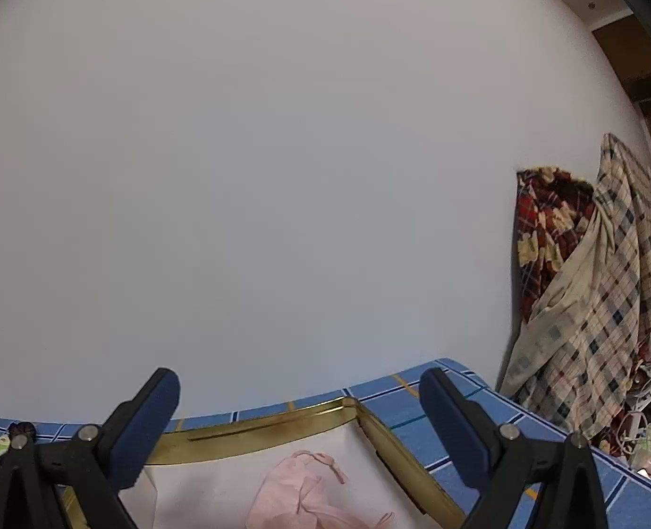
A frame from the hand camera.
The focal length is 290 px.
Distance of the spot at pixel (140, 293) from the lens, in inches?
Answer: I'd say 13.0 in.
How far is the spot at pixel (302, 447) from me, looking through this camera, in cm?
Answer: Estimated at 26.0 cm.
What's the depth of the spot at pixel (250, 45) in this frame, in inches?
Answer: Approximately 13.1 in.
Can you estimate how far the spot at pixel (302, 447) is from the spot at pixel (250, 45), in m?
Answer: Looks like 0.536 m.
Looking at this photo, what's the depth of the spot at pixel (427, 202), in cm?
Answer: Around 42.8 cm.
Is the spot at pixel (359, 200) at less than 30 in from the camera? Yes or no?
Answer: Yes
